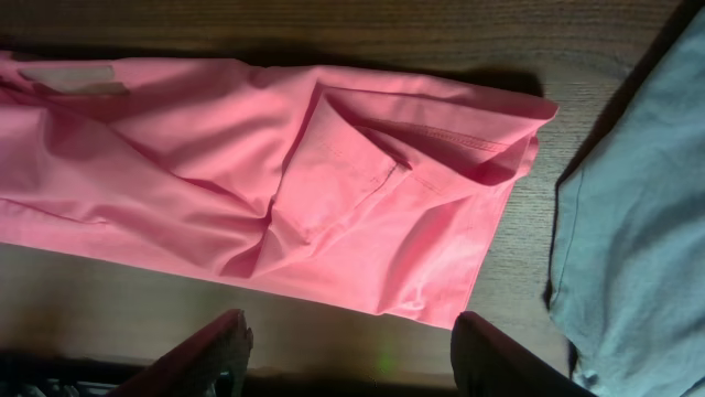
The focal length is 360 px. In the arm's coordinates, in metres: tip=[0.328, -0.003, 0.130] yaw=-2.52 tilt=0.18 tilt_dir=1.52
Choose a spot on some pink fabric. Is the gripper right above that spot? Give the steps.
Pink fabric: at (302, 182)
Spot straight below the gripper: (374, 153)
Offset right in the picture ≈ -0.040 m
Offset up in the picture ≈ -0.023 m
Picture right, in the arm's axes = (cos(yaw), sin(yaw)) = (cos(-2.52), sin(-2.52)) = (-0.813, -0.582)
Picture up, in the arm's axes = (-sin(yaw), cos(yaw)) = (0.582, -0.813)
Move = offset right × picture right + offset up × picture up = -0.040 × (-0.813, -0.582) + (-0.023) × (0.582, -0.813) = (0.019, 0.042) m
Goal = tip + move = (0.328, -0.003) + (0.019, 0.042) = (0.347, 0.039) m
Length of the move = √(0.019² + 0.042²) = 0.046 m
Lined up (within 0.02 m)? 0.046 ≥ 0.02, so no
